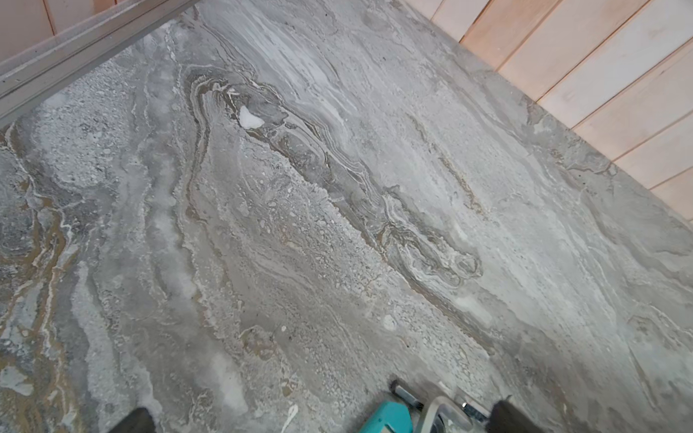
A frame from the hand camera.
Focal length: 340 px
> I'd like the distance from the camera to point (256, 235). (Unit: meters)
0.23 m
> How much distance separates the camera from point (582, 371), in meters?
0.30 m
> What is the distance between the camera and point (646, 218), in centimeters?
47 cm
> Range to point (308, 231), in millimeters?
249 mm
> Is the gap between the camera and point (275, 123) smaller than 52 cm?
Yes
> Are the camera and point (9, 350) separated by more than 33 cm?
No
